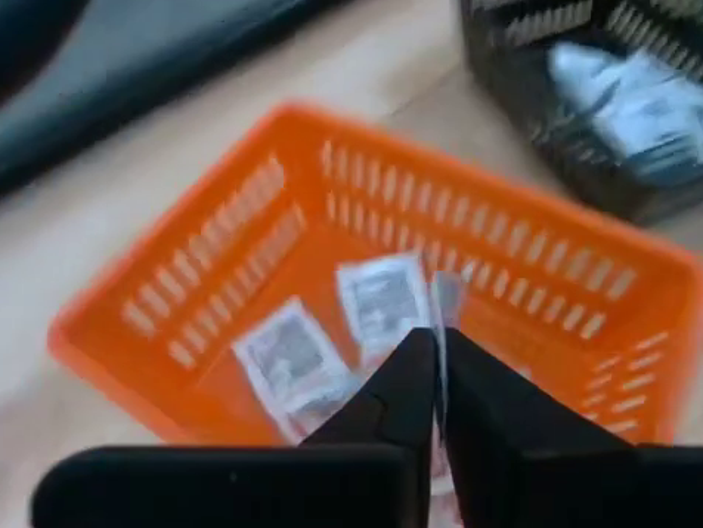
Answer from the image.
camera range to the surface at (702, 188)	6.9 inches
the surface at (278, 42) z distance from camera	11.9 inches
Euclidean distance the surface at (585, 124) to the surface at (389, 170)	3.0 inches
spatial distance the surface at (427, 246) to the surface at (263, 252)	2.6 inches
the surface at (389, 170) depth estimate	6.7 inches
